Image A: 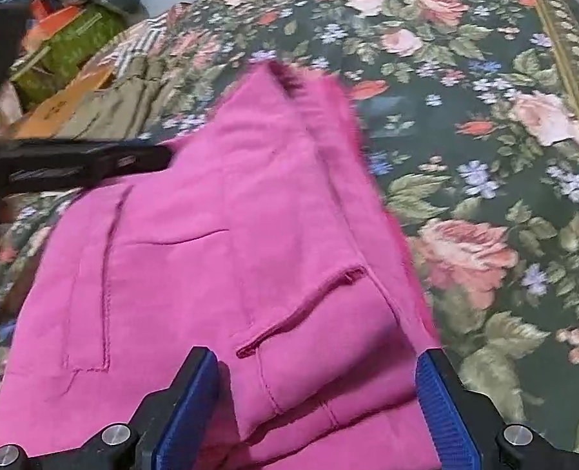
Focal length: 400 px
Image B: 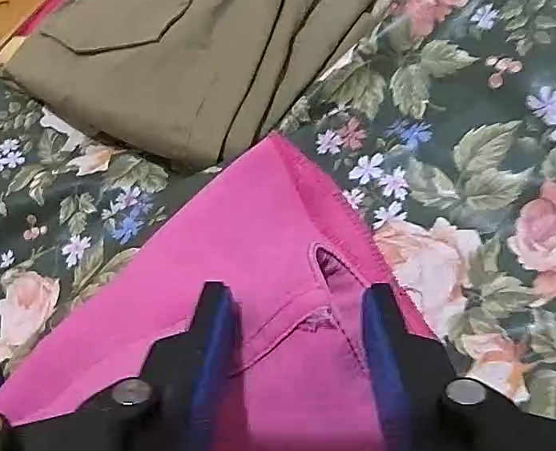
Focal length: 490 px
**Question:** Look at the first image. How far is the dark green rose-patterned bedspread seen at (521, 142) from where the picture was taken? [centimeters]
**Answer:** 21.7

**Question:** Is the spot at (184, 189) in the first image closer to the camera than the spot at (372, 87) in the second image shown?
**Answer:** yes

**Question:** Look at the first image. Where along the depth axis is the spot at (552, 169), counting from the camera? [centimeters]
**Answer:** 20.0

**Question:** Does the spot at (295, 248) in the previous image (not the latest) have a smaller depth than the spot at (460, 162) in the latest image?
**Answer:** yes

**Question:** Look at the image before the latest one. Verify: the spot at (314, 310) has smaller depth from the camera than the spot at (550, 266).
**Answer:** yes

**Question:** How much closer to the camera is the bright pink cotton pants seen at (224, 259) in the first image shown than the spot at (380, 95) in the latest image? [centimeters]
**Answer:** 10.1

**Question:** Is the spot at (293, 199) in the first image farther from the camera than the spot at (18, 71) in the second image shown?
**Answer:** no

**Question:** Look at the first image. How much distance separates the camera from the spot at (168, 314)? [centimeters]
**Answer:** 14.0

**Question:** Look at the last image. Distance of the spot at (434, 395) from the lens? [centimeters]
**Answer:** 7.9

